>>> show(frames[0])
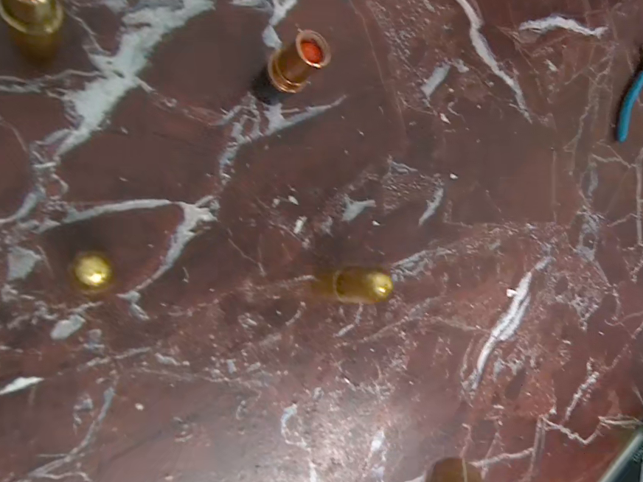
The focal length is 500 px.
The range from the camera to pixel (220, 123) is 296 mm.
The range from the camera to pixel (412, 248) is 340 mm.
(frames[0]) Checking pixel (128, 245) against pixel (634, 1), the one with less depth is pixel (128, 245).
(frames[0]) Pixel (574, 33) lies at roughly 422 mm from the camera.
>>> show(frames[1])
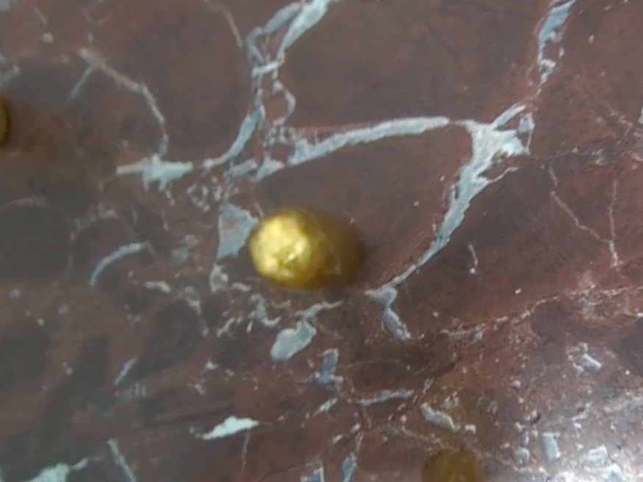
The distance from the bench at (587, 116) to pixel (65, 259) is 146 mm.
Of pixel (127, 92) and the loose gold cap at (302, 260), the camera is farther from pixel (127, 92).
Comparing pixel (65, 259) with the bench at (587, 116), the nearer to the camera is the bench at (587, 116).
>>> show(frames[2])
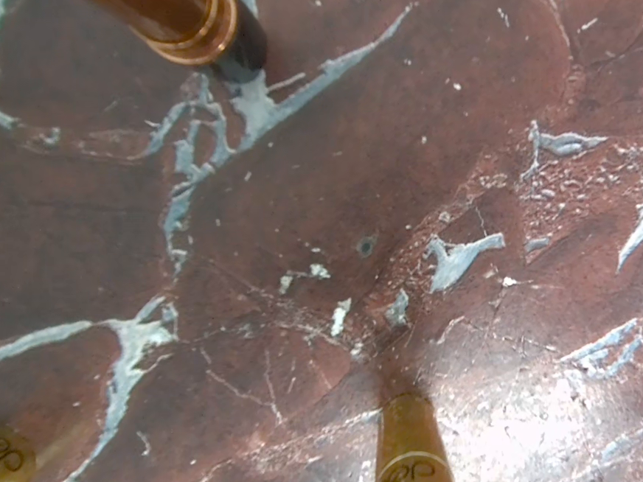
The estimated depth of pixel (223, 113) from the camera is 148 mm.
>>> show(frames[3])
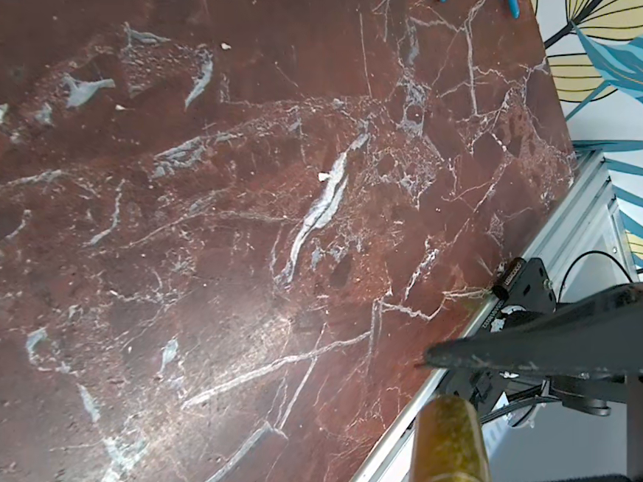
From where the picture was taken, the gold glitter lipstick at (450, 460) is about 99 mm away.
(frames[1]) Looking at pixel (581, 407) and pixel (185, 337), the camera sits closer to pixel (581, 407).
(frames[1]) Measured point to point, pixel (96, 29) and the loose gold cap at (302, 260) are 94 mm apart.
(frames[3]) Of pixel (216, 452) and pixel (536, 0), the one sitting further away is pixel (536, 0).
